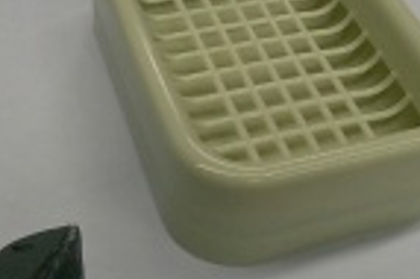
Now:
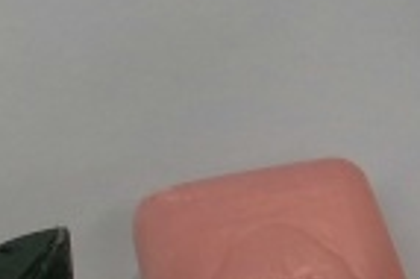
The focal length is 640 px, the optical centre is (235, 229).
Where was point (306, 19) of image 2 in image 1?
out of view
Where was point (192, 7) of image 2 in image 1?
out of view
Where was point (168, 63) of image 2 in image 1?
out of view
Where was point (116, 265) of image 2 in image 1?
out of view
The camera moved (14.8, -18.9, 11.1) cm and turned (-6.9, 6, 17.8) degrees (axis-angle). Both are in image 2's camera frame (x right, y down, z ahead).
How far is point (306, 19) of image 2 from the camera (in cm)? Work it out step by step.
In image 1: out of view, so can't triangulate
Estimated depth ≈ 19.7 cm
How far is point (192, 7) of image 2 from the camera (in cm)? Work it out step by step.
In image 1: out of view, so can't triangulate
Estimated depth ≈ 19.9 cm
